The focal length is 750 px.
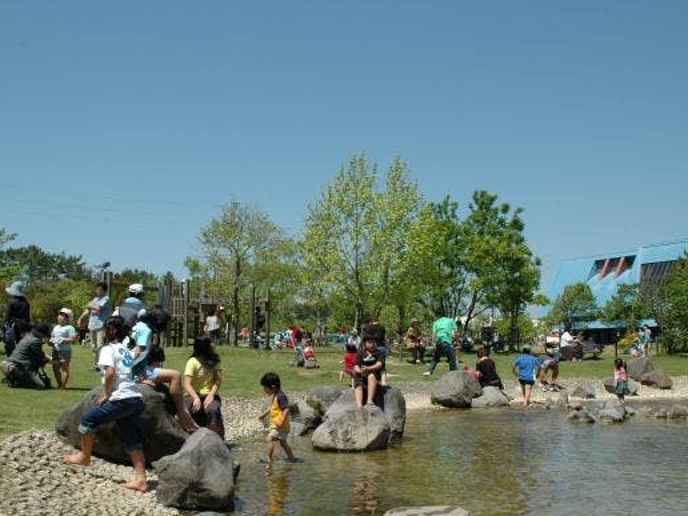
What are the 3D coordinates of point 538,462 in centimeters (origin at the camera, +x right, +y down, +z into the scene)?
(317, 334, 1237)

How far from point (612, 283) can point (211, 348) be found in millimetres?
65474

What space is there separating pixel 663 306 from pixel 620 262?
32.2 metres

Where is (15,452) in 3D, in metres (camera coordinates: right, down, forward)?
(-4.01, 2.38, 8.97)

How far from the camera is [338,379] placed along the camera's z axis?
23.1m

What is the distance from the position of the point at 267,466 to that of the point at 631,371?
815 inches

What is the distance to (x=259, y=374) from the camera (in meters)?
23.2

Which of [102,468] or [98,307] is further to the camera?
[98,307]

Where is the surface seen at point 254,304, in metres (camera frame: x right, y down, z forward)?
(-3.95, 2.05, 32.68)

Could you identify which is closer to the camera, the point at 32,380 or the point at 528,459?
the point at 528,459

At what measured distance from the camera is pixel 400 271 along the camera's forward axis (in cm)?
4235

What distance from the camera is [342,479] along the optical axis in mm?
10603

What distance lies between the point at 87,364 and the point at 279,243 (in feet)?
121

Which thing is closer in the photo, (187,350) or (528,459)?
(528,459)

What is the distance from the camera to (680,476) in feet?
37.0

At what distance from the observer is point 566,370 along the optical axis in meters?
30.8

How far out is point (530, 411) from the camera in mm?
20114

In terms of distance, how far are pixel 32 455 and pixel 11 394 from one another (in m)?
5.40

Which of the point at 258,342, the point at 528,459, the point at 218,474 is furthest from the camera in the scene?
the point at 258,342

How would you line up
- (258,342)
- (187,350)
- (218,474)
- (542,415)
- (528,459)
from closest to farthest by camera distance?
(218,474) → (528,459) → (542,415) → (187,350) → (258,342)

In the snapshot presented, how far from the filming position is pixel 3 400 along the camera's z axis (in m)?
12.9

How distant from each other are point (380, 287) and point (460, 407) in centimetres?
2227

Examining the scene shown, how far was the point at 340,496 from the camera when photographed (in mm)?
9571
